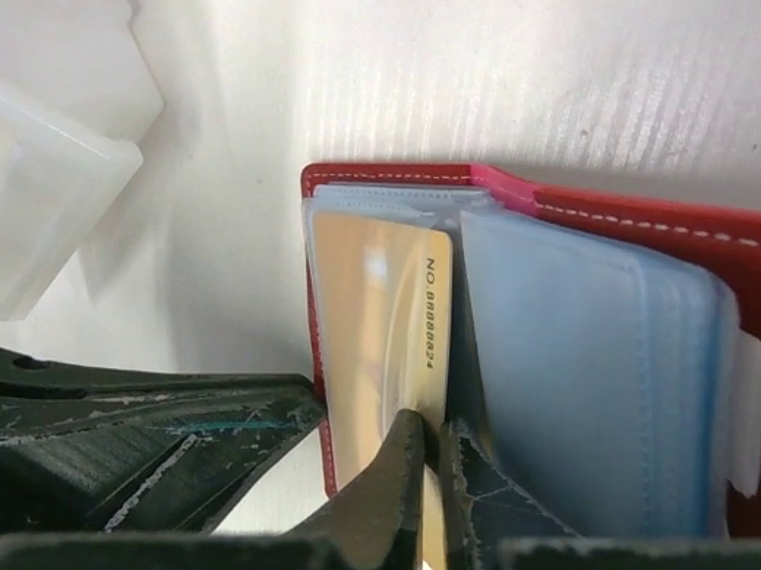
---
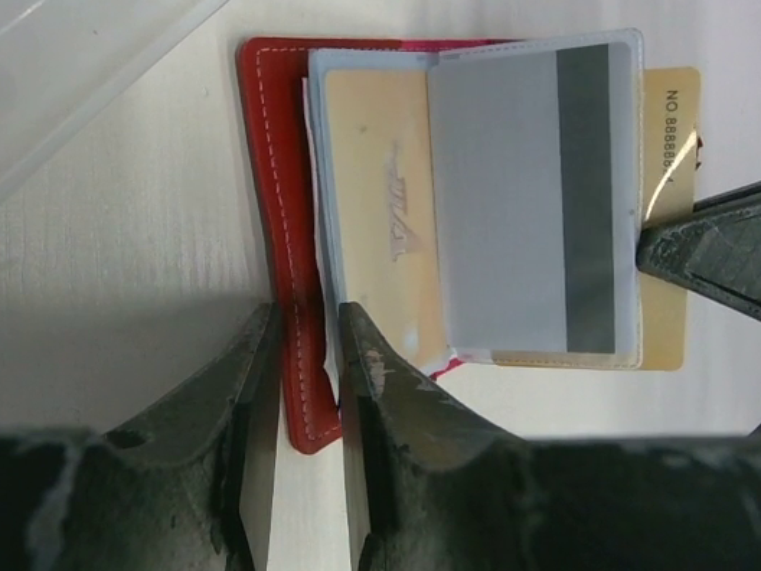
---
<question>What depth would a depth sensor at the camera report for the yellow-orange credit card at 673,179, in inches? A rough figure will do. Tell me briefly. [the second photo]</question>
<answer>Approximately 7 in.</answer>
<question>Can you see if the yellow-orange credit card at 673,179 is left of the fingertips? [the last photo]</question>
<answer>nope</answer>
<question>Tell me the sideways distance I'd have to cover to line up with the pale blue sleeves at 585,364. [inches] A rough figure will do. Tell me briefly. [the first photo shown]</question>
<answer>Maybe 1 in to the right.</answer>
